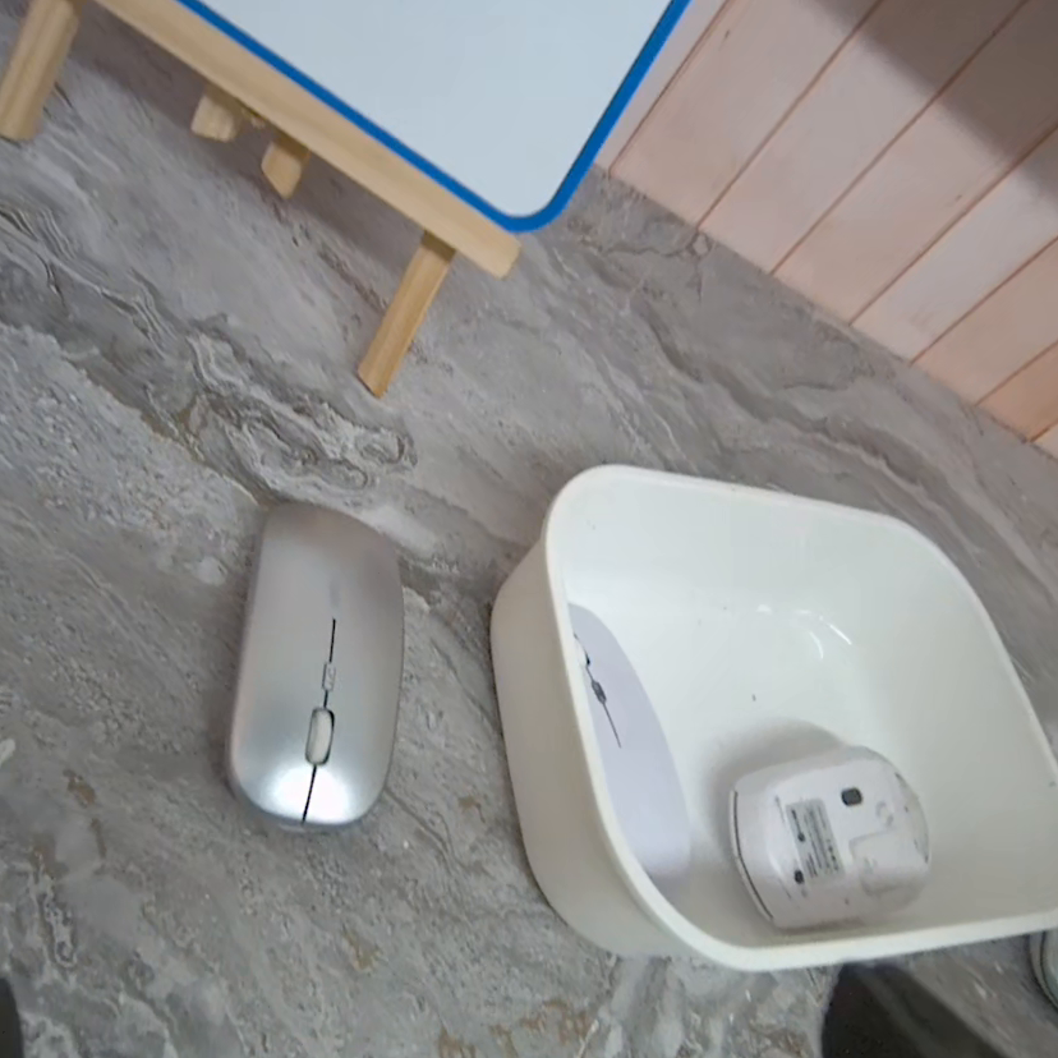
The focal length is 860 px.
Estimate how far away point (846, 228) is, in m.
0.58
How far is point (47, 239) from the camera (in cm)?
33.8
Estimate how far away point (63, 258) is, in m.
0.34
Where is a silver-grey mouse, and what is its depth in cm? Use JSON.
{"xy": [321, 636], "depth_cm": 28.2}
